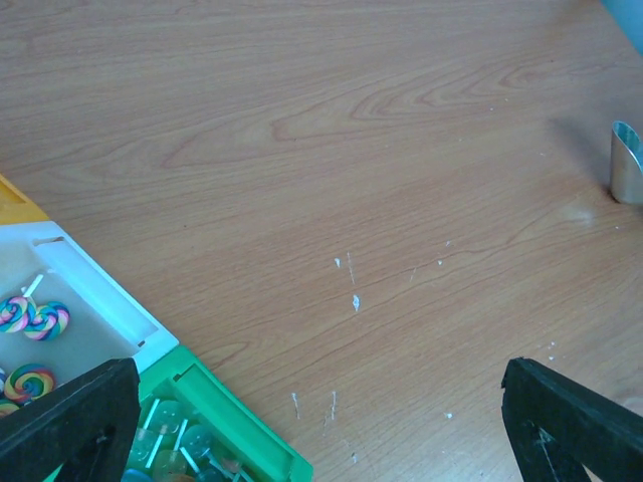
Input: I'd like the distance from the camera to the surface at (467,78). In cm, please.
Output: 50.0
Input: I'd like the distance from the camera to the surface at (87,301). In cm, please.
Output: 24.0
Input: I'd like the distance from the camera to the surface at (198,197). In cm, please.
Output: 33.3
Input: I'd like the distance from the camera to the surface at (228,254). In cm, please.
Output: 32.2
